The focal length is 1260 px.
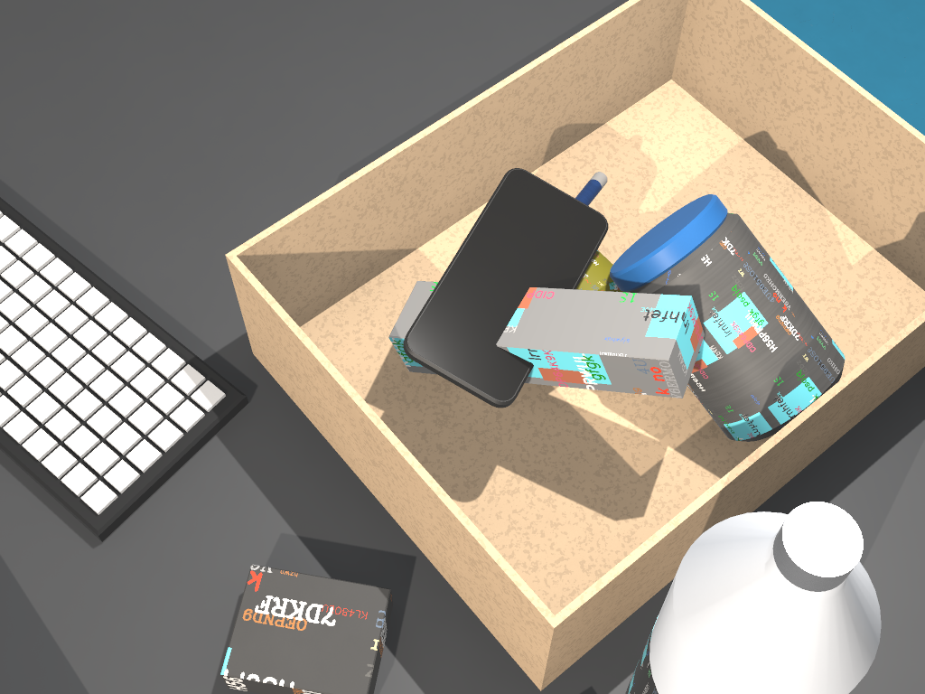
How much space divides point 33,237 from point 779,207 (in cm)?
54.0

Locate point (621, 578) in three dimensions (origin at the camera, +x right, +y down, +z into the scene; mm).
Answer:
(85, 124, 674)

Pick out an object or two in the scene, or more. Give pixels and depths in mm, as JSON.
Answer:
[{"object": "jar", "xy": [739, 319], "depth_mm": 752}, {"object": "box", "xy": [306, 634], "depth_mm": 738}]

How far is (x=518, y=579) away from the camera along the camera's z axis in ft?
2.169

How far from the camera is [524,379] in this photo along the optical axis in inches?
29.70

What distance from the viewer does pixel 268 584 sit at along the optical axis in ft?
2.473

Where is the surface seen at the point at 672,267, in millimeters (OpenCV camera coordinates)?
(125, -48, 753)

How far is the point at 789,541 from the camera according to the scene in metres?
0.469

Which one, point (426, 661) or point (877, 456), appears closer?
point (426, 661)

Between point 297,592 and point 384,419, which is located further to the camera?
point 384,419

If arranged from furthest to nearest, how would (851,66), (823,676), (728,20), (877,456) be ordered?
1. (851,66)
2. (728,20)
3. (877,456)
4. (823,676)

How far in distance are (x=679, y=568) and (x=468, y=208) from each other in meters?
0.430

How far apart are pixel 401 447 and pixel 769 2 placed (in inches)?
61.19

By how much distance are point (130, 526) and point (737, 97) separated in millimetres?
529

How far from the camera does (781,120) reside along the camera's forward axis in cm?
91.1

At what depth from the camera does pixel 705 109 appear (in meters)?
0.975

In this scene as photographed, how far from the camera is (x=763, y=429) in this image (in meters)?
0.771

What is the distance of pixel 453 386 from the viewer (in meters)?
0.852
